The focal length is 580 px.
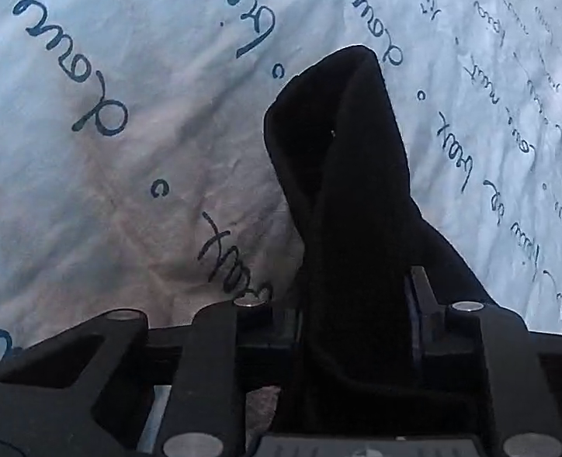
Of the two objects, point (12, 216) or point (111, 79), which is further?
point (111, 79)

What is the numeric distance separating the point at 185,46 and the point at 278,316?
0.09 m

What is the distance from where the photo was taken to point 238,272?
16.6 centimetres

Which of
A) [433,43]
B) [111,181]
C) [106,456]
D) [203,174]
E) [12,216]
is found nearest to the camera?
[106,456]

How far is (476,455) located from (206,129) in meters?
0.13

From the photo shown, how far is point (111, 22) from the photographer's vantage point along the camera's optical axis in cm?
14.6

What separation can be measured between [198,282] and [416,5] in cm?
19.8

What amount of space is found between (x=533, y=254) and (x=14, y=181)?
0.938ft

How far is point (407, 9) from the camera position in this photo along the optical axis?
0.27m

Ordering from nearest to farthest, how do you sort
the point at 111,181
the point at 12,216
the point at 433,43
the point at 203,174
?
the point at 12,216 < the point at 111,181 < the point at 203,174 < the point at 433,43

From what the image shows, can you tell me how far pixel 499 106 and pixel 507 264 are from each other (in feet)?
0.33

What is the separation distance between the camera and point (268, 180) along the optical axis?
18.1 centimetres

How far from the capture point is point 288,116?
174 mm

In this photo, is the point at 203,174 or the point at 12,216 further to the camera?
the point at 203,174

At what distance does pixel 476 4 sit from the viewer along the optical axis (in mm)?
338

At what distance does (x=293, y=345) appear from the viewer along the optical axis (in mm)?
99

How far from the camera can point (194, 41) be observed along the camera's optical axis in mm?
166

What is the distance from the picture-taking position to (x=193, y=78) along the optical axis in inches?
6.47

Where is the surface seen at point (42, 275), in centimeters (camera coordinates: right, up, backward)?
(-5.5, -1.2, -12.4)

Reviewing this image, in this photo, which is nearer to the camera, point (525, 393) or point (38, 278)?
point (525, 393)

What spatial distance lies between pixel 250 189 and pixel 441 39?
0.17 meters

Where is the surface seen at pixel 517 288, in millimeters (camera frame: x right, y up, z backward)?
(125, -35, -291)

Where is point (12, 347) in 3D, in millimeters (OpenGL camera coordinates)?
(-59, -27, -116)
